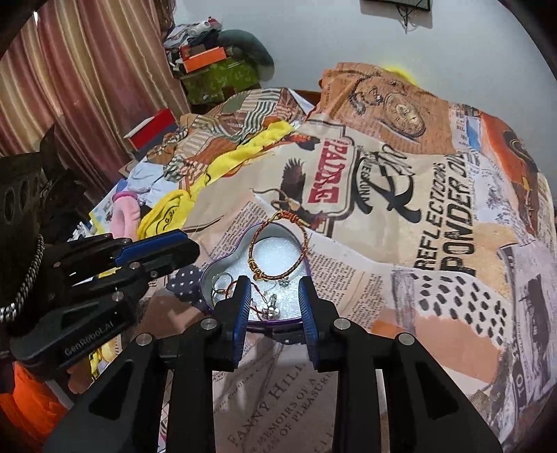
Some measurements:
(1) Now find how far the newspaper-print spread seen at (434, 216) is from the small silver charm seen at (272, 308). (in centimeters)
Solution: 21.6
(2) From the camera's viewpoint, is the newspaper-print spread seen at (434, 216) closer in than point (167, 242)? (yes/no)
Solution: No.
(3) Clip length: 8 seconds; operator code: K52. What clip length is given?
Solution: 8 seconds
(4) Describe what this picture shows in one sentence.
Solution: A black gripper is held over a bed with a patterned, print-covered spread, where a small purple-rimmed container holds some jewellery-like items.
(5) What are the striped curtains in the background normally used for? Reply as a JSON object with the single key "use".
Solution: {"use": "covering a window"}
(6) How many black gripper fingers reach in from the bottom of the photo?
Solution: Two fingers
